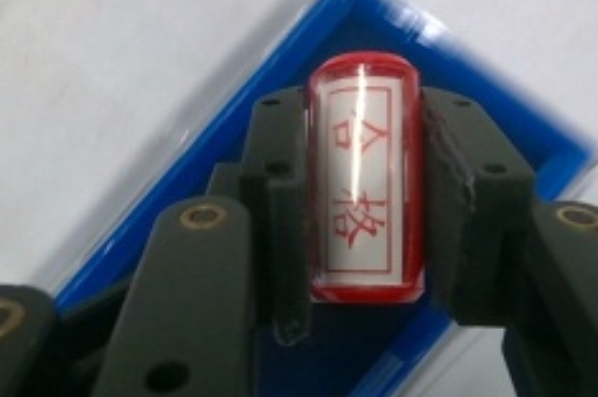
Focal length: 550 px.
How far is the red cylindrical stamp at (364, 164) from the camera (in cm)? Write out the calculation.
Actual span ~ 4.8 cm
Edge pixels: (363, 52), (367, 301)
Span in the image = sqrt((367 - 363)**2 + (301 - 52)**2) = 249 px
Distance = focal length * actual span / span in the image = 550 * 4.8 / 249 = 10.6 cm
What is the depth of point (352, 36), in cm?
15.2
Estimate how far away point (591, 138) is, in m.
0.15
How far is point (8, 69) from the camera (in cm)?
18.1
